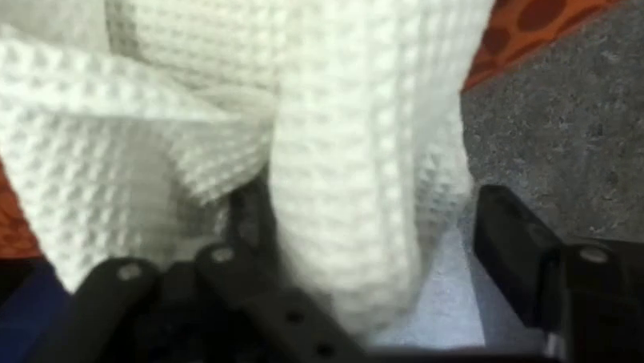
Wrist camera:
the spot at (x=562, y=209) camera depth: 130 centimeters.
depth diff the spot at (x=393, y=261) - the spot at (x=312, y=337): 4 centimeters.
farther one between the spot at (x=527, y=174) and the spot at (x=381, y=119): The spot at (x=527, y=174).
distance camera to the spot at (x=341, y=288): 13 centimeters.
